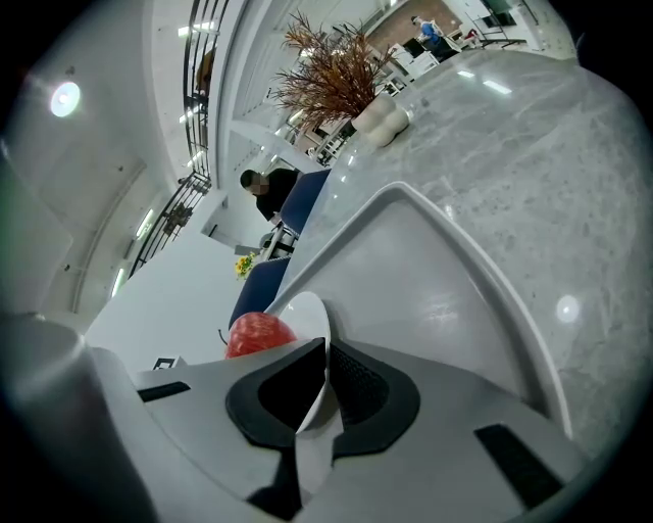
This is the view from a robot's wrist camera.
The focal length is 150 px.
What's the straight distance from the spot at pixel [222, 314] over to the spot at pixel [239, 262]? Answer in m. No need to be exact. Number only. 1.8
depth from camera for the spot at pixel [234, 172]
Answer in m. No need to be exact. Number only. 3.8
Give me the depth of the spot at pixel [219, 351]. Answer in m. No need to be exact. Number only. 2.1
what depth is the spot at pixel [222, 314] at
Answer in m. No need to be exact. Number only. 2.2
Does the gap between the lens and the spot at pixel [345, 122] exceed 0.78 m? Yes
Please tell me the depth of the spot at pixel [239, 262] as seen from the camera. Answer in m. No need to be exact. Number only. 1.1
